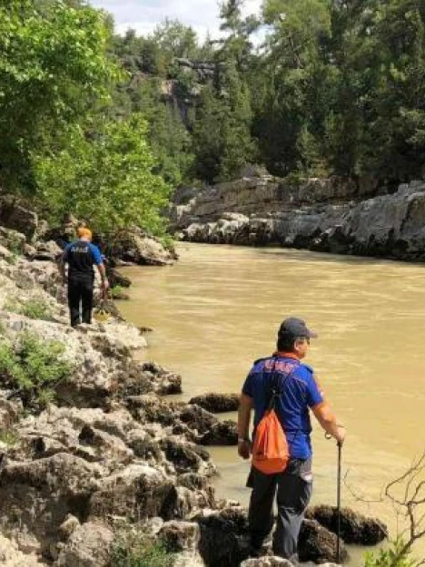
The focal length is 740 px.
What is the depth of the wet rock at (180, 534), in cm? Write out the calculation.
Opposite edges: (156, 536), (199, 536)
Real size ≈ 30.9 cm
Apparent size = 199 − 156 = 43 px
Depth = focal length × real size ÷ apparent size = 740 × 30.9 ÷ 43 = 531.8 cm
